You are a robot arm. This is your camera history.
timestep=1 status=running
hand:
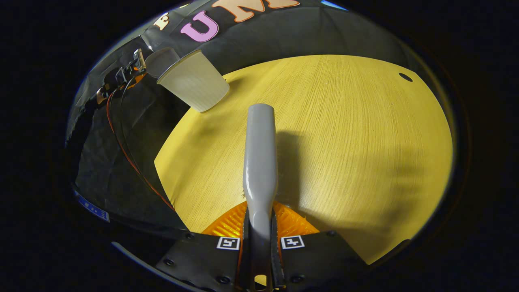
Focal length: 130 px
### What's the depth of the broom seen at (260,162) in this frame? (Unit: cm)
roughly 11.5 centimeters

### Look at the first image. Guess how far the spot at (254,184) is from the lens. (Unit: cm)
roughly 10.9 centimeters

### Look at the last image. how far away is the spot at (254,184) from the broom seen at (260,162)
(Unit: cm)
roughly 2.1 centimeters

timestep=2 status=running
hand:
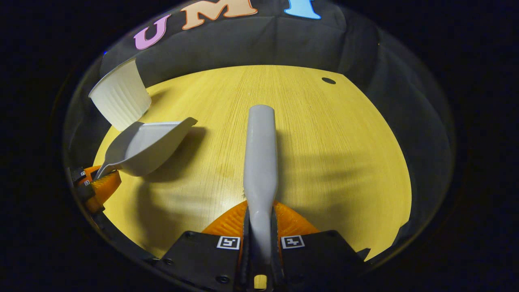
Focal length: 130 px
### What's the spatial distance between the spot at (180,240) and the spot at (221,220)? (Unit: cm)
roughly 4.5 centimeters

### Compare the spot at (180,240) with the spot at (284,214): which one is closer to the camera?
the spot at (180,240)

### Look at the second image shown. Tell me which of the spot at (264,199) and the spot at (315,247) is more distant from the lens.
the spot at (264,199)

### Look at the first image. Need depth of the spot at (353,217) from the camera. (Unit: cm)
roughly 11.0 centimeters

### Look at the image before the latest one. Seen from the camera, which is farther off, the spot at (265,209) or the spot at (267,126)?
the spot at (267,126)

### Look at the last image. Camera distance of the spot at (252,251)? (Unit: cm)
roughly 8.5 centimeters

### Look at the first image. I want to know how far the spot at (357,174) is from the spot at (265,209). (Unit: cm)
roughly 12.3 centimeters

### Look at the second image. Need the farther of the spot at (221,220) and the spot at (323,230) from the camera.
the spot at (323,230)

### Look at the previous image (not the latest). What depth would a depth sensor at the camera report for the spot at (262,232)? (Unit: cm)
roughly 9.4 centimeters

